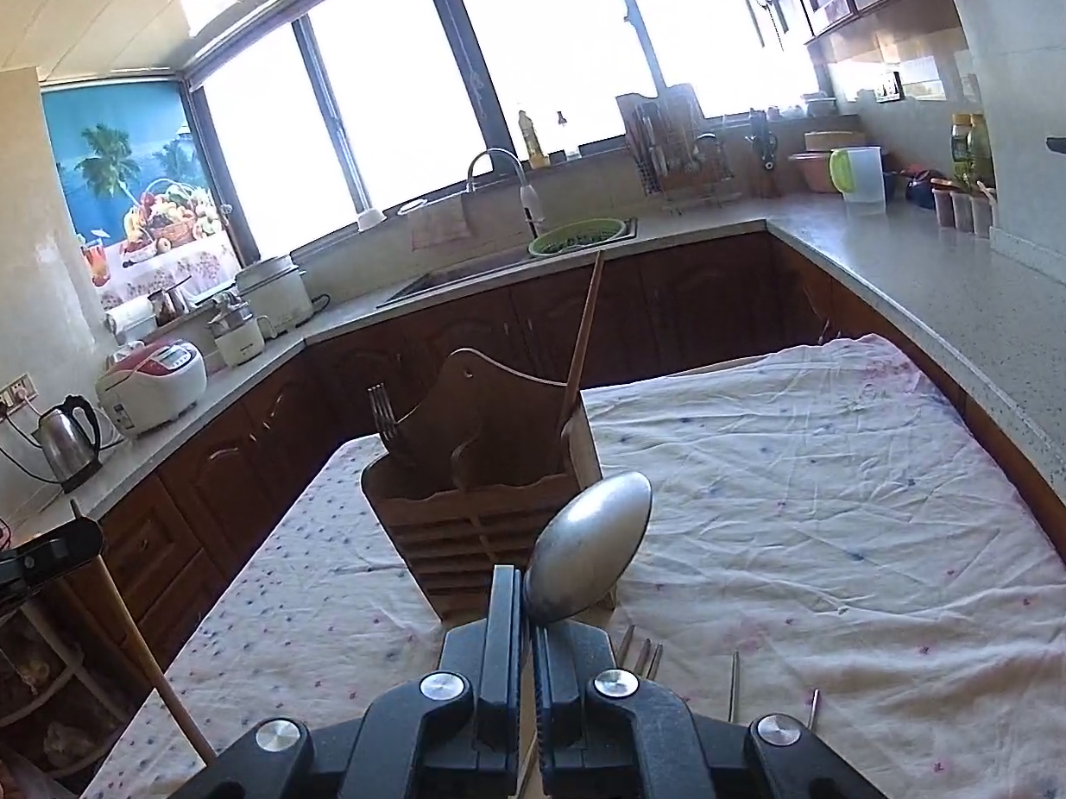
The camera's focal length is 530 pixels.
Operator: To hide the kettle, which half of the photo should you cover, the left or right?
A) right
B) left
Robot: B
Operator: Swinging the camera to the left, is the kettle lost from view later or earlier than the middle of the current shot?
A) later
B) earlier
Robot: A
